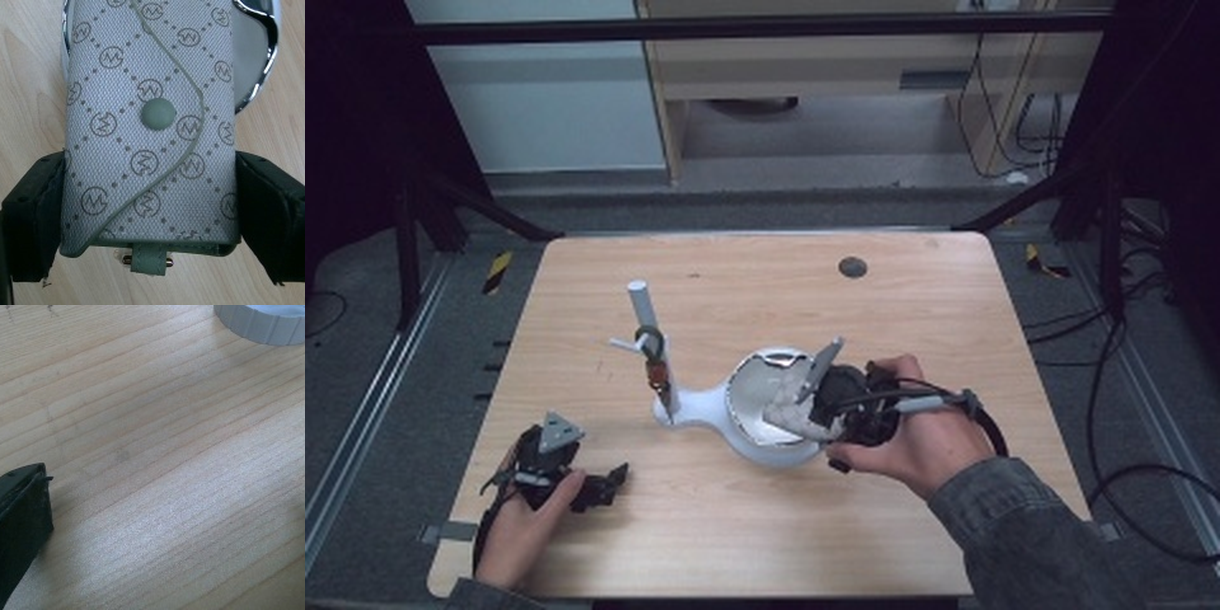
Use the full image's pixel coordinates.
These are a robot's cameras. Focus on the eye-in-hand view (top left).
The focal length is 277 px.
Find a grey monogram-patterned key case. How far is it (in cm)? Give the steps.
Pixel: (149, 127)
Opposite edges: (68, 136), (233, 136)
Apparent size = 233 - 68 = 165 px
Physical size ≈ 5.2 cm
Depth = focal length × physical size / apparent size = 277 × 5.2 / 165 = 8.7 cm
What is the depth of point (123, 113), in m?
0.085
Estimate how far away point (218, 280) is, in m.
0.264
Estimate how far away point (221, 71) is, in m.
0.090
